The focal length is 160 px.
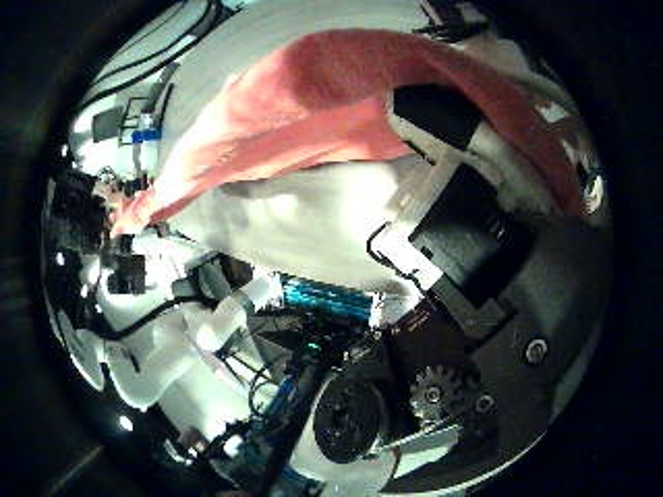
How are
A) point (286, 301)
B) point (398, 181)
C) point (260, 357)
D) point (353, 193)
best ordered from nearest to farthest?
1. point (398, 181)
2. point (353, 193)
3. point (286, 301)
4. point (260, 357)

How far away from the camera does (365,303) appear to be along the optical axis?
1.443ft

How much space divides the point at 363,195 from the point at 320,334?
1.644ft

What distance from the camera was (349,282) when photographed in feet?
1.10

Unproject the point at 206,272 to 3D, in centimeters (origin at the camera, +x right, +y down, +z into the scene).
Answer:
(-120.2, 27.7, 131.3)

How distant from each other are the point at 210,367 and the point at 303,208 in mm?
4541

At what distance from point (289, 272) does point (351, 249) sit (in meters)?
0.18

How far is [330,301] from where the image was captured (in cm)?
48.8

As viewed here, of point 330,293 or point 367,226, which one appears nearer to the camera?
point 367,226

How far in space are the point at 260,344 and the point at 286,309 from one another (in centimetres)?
271.0

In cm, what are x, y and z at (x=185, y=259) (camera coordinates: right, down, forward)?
(-154.2, 16.7, 133.8)

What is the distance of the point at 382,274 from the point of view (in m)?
0.30

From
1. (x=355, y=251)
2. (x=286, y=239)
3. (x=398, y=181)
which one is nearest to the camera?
(x=398, y=181)

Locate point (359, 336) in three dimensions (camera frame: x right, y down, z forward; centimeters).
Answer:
(11.9, 32.7, 50.0)

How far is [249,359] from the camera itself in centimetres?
317.7

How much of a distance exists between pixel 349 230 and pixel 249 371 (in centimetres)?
484.3

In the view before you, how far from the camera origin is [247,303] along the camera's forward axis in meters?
0.43

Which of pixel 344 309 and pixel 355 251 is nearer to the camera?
pixel 355 251

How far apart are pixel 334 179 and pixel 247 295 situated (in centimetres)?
42.3

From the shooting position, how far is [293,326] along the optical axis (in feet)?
2.15

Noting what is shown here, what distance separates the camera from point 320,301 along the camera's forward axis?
506 mm

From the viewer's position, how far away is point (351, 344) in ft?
1.65

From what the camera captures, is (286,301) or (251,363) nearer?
(286,301)
